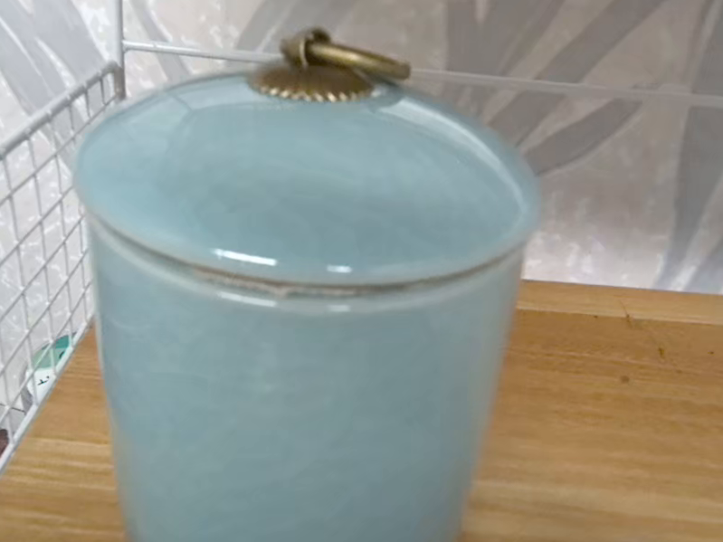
> Who is nearer to the camera, pixel (173, 439) or pixel (698, 335)?
pixel (173, 439)
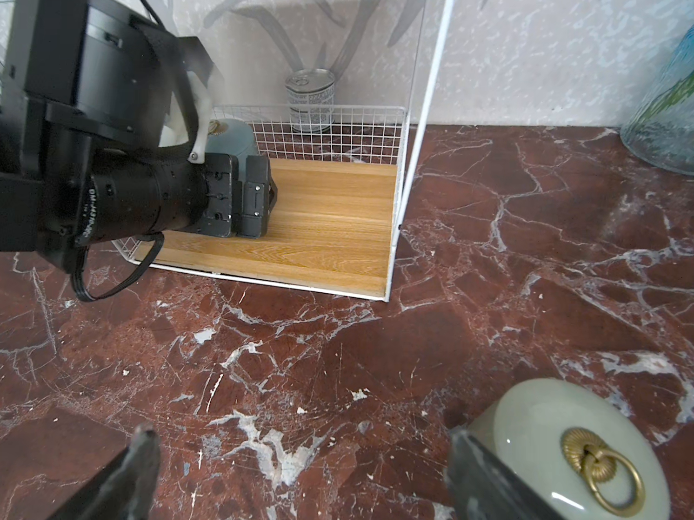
> Who is nearer to the camera, pixel (252, 301) or pixel (461, 229)?
pixel (252, 301)
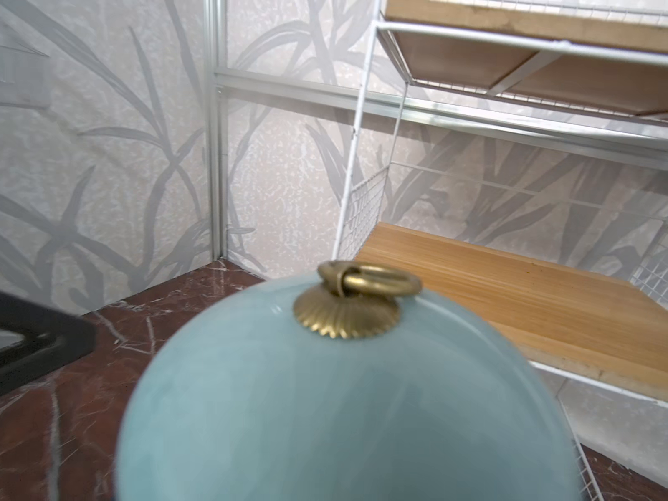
> Who is nearer to the camera, pixel (527, 315) or pixel (68, 265)?
pixel (527, 315)
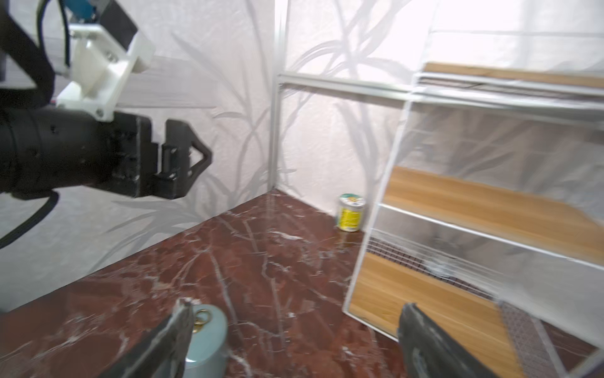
> Who is nearer to the camera, pixel (124, 60) or pixel (201, 256)?
pixel (124, 60)
